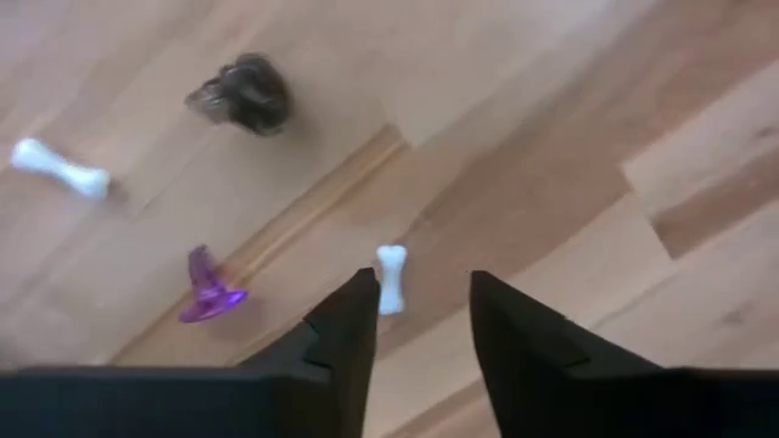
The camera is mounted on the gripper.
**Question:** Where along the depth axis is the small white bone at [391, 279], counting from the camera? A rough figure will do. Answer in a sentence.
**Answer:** In camera coordinates, the small white bone at [391, 279] has a depth of 0.14 meters.

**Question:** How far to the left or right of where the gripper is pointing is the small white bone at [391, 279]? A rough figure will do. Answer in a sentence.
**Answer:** The side offset from the fingertips to the small white bone at [391, 279] works out to 0.01 meters to the left.

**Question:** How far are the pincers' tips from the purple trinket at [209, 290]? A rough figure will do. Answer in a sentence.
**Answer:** The purple trinket at [209, 290] lies roughly 0.08 meters from the fingertips.

